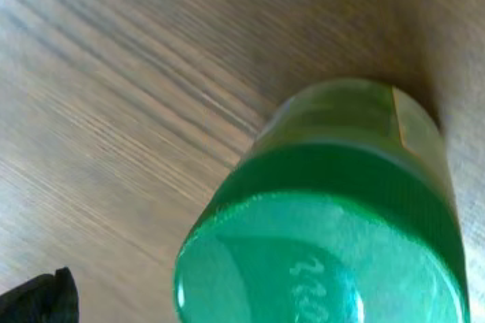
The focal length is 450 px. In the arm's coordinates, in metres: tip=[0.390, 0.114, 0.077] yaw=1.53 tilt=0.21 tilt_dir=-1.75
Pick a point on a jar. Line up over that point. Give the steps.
Jar: at (323, 273)
Spot straight below the gripper: (284, 303)
Gap right in the picture ≈ 0.009 m
Gap up in the picture ≈ 0.010 m
Picture right, in the arm's axes = (cos(yaw), sin(yaw)) = (cos(1.53), sin(1.53)) = (0.041, 0.999)
Picture up, in the arm's axes = (-sin(yaw), cos(yaw)) = (-0.999, 0.041)
Move = gap right × picture right + gap up × picture up = 0.009 × (0.041, 0.999) + 0.010 × (-0.999, 0.041) = (-0.010, 0.009) m
Target = tip + move = (0.390, 0.114) + (-0.010, 0.009) = (0.380, 0.123) m
Distance to move = √((-0.010)² + 0.009²) = 0.013 m
Lined up before the move (within 0.02 m)? 0.013 < 0.02, so yes
